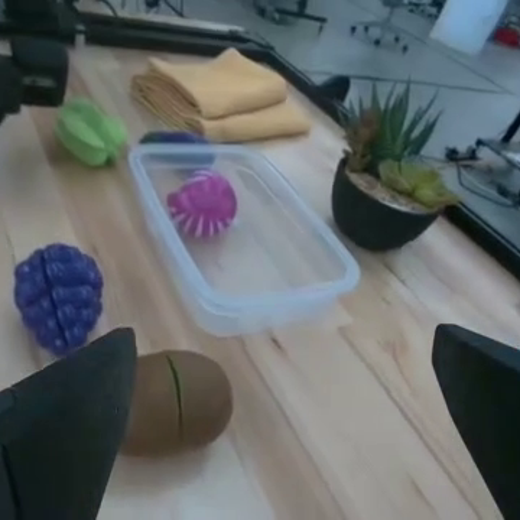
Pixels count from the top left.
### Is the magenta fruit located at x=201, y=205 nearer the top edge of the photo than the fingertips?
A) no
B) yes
B

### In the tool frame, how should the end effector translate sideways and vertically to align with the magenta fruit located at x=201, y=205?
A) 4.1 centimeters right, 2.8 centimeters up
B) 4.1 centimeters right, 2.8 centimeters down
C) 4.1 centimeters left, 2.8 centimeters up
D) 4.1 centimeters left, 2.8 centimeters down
D

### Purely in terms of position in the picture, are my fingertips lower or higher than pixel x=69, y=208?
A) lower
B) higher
A

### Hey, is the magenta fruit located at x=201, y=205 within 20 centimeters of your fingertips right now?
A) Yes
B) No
B

